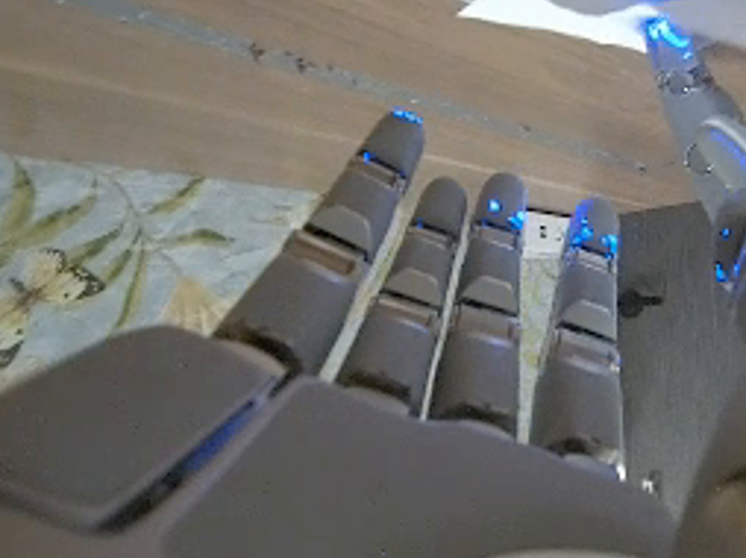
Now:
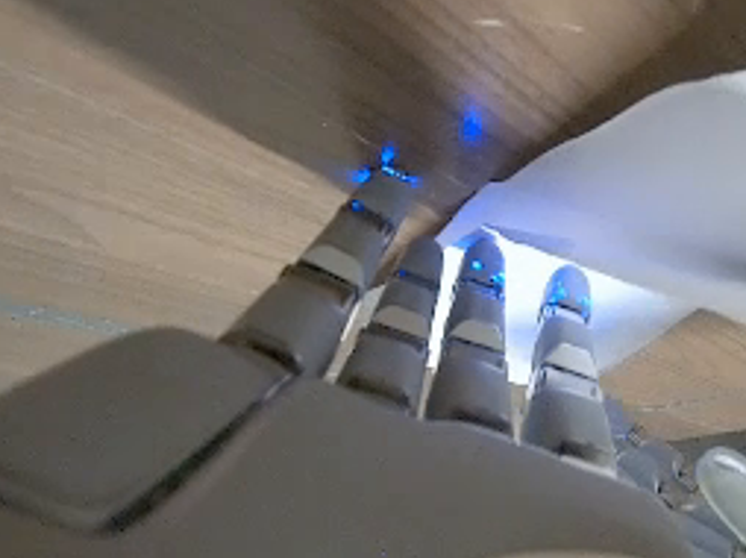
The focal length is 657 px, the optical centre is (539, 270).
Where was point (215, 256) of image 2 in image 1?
out of view
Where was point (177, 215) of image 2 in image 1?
out of view
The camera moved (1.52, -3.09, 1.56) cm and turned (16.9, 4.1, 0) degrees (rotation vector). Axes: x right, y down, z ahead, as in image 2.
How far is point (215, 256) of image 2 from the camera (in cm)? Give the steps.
In image 1: out of view, so can't triangulate
Estimated depth ≈ 22.4 cm
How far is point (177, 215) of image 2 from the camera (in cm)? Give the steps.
In image 1: out of view, so can't triangulate
Estimated depth ≈ 19.8 cm
